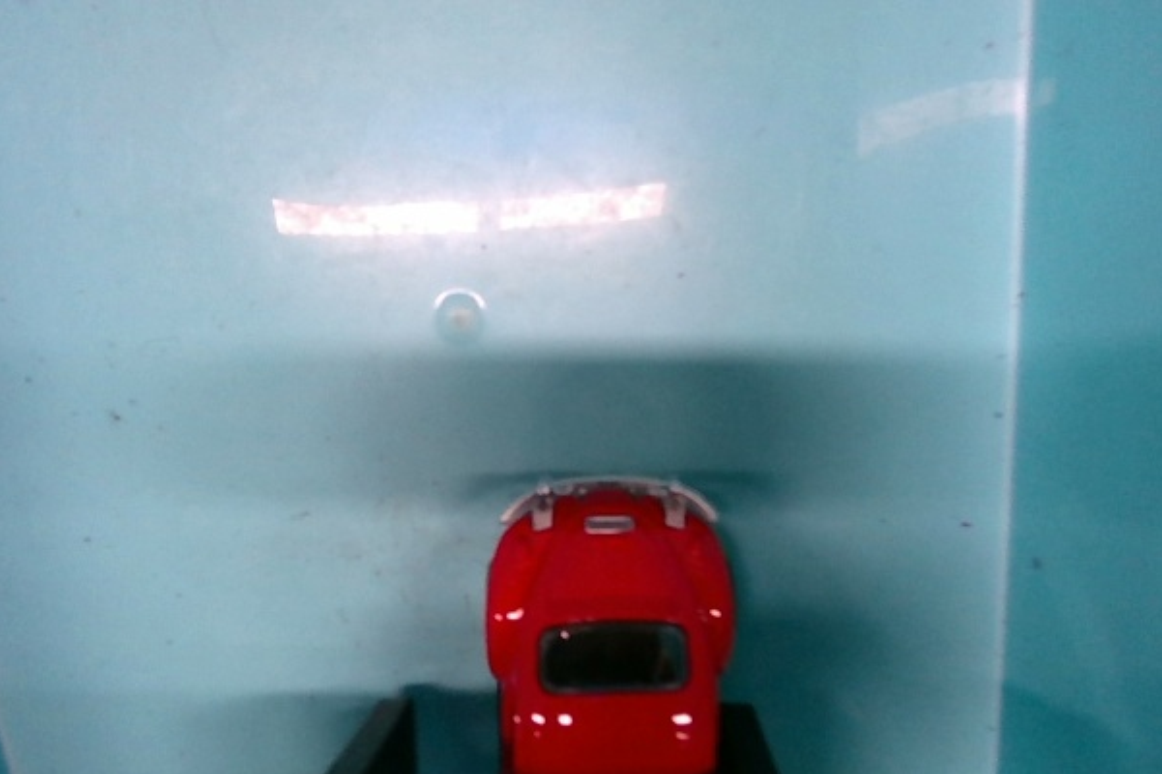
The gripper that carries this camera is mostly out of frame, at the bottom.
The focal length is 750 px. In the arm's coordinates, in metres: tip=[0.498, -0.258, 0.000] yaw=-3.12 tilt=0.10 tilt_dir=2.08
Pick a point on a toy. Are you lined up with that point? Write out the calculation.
Toy: at (611, 600)
Where the gripper would land: (570, 740)
Offset right in the picture: about 0.008 m
Offset up in the picture: about 0.046 m
Picture right, in the arm's axes = (cos(yaw), sin(yaw)) = (cos(-3.12), sin(-3.12)) = (-1.000, -0.022)
Picture up, in the arm's axes = (-sin(yaw), cos(yaw)) = (0.022, -1.000)
Move = offset right * picture right + offset up * picture up = 0.008 * (-1.000, -0.022) + 0.046 * (0.022, -1.000) = (-0.007, -0.046) m
Goal = tip + move = (0.498, -0.258) + (-0.007, -0.046) = (0.491, -0.304) m
Distance to move = sqrt((-0.007)^2 + (-0.046)^2) = 0.047 m
Lined up (within 0.02 m)? 0.047 >= 0.02, so no
